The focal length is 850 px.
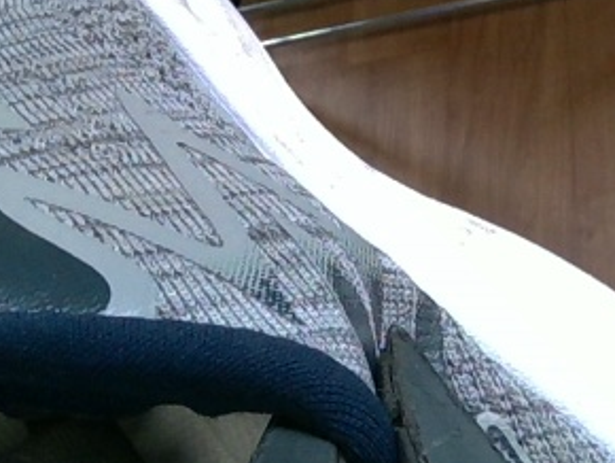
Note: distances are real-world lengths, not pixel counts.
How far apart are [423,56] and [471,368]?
70.5cm

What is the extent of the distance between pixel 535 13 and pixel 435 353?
70.8 centimetres

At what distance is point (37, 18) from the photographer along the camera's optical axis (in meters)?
0.157

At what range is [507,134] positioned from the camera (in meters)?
0.704

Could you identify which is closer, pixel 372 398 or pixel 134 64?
pixel 372 398

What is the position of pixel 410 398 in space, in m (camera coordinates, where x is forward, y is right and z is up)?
(0.083, 0.010, -0.016)

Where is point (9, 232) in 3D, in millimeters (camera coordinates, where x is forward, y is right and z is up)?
(105, -37, 0)

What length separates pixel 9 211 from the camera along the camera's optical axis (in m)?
0.108

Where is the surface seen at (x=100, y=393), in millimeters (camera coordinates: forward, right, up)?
(82, -20, -16)

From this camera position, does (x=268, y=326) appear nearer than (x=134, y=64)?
Yes

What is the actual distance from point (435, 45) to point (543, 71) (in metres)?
0.110

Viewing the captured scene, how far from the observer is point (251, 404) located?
8.0 centimetres

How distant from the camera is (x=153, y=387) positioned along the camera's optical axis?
0.081m

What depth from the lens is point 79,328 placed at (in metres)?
0.083

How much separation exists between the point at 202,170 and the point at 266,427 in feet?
0.156

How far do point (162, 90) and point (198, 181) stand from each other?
0.110ft

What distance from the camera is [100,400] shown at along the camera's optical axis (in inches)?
3.26

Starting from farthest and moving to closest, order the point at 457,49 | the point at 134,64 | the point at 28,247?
1. the point at 457,49
2. the point at 134,64
3. the point at 28,247

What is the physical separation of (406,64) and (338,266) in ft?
2.332

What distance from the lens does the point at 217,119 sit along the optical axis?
139 mm

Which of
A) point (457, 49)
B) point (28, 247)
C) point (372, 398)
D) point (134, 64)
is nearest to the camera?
point (372, 398)

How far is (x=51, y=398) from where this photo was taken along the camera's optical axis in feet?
0.275
